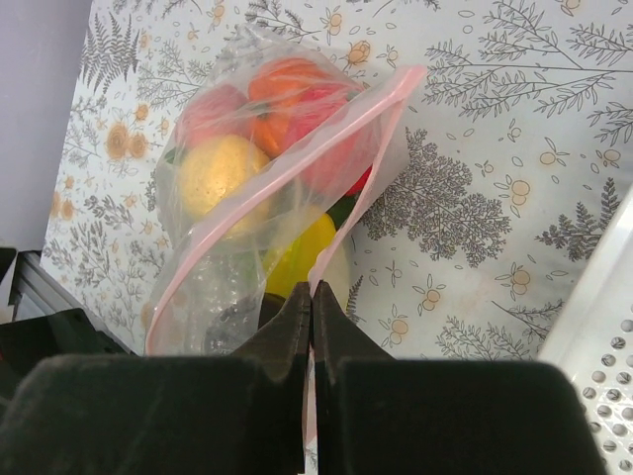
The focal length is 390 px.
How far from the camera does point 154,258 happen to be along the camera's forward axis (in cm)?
44.4

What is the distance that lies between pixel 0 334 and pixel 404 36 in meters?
0.34

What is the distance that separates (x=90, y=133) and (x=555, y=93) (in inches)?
20.42

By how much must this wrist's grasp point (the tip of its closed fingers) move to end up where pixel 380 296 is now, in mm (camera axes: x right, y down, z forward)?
(52, 24, 160)

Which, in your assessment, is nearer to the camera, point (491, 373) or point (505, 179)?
point (491, 373)

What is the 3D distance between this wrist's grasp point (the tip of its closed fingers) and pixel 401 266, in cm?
16.5

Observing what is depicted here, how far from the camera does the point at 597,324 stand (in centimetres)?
23.2

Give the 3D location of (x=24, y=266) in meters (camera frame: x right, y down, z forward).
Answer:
(-0.459, 0.039, 0.602)

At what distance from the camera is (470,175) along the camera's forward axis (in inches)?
10.76

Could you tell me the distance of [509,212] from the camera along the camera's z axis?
26.1 cm

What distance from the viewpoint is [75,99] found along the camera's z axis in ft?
1.70

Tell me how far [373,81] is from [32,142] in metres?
0.50

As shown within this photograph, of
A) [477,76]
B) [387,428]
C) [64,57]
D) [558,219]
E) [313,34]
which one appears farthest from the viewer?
[64,57]

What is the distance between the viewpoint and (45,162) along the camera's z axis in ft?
1.84

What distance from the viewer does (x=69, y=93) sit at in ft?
1.79

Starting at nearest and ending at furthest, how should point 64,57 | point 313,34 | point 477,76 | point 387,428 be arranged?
point 387,428 → point 477,76 → point 313,34 → point 64,57

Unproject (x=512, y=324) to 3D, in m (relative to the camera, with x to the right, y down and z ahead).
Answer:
(0.133, 0.056, 0.262)

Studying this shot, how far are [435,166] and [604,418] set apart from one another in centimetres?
19.2

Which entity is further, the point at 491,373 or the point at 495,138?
the point at 495,138

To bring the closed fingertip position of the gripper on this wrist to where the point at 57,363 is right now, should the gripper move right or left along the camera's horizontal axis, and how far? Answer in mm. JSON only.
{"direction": "left", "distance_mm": 22}

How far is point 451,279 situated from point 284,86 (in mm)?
180

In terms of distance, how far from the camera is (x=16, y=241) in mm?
579

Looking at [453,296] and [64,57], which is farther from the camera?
[64,57]

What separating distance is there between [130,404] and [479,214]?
0.899 ft

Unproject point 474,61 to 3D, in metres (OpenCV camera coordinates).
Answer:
(0.110, -0.126, 0.270)

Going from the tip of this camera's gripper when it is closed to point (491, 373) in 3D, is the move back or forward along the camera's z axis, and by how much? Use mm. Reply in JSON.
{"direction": "back", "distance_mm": 116}

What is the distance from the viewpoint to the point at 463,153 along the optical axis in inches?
10.84
